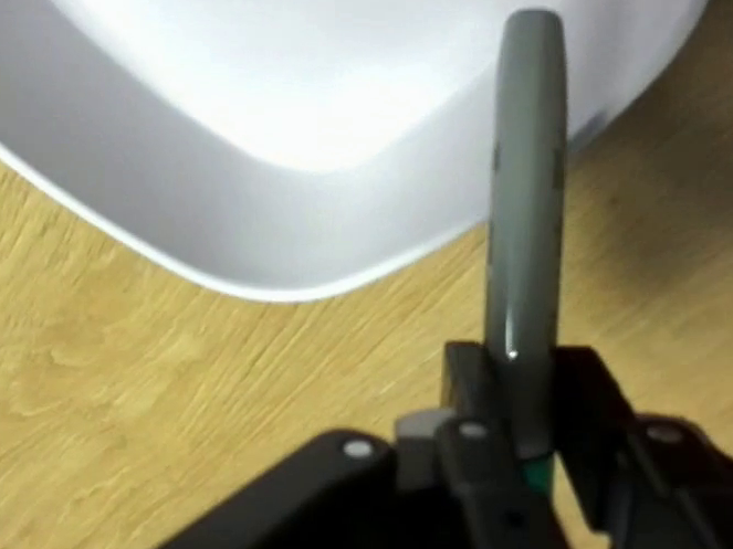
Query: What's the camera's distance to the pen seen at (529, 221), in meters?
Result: 0.16
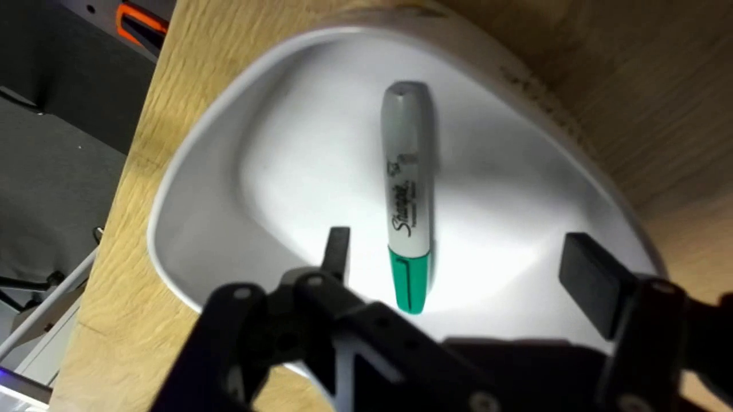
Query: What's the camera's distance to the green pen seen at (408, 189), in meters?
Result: 0.19
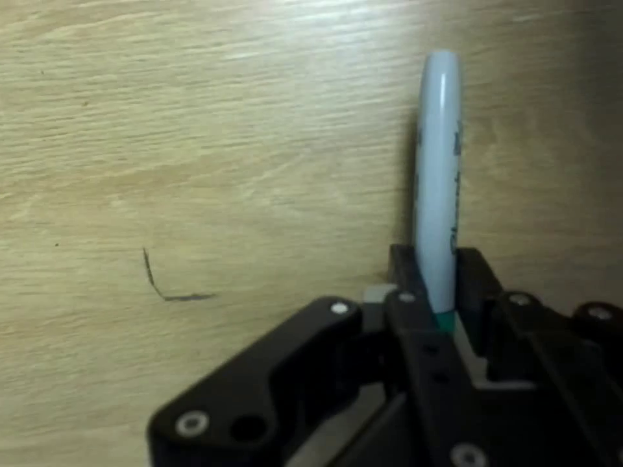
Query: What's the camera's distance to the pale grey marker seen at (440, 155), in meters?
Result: 0.16
